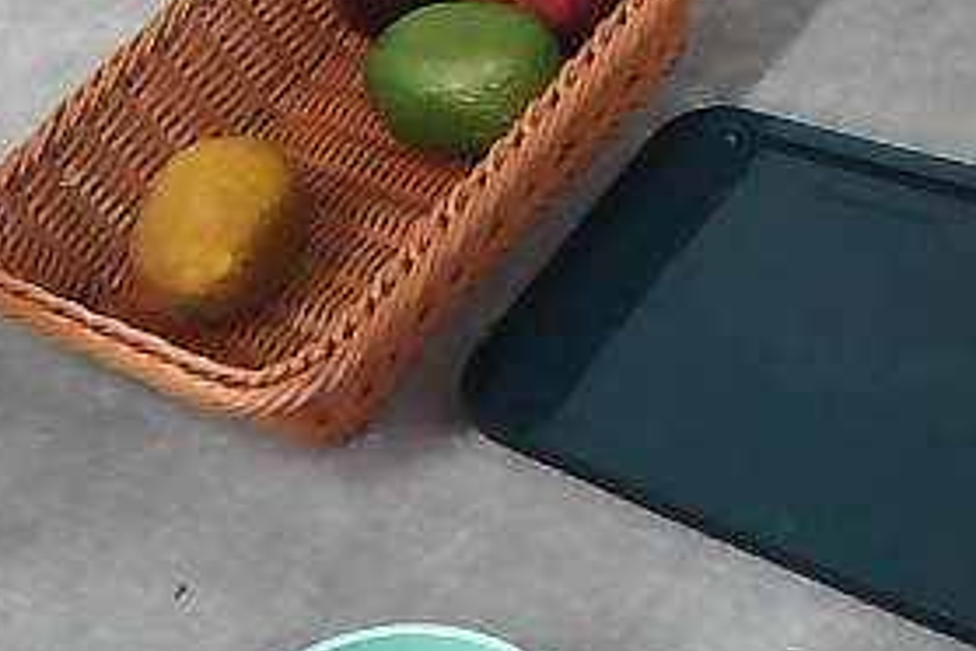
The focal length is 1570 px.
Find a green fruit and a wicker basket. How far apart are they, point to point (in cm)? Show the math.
Green fruit: pixel (456, 71), depth ≈ 55.3 cm
Wicker basket: pixel (253, 54), depth ≈ 63.5 cm
Difference across the image ≈ 8.3 cm
Depth difference = 63.5 − 55.3 = 8.2 cm
Total distance = √(difference across the image² + depth difference²) = √(8.3² + 8.2²) = 11.7 cm
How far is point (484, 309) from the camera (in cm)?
55.6
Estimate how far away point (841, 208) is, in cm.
53.2
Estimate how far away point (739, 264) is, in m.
0.53
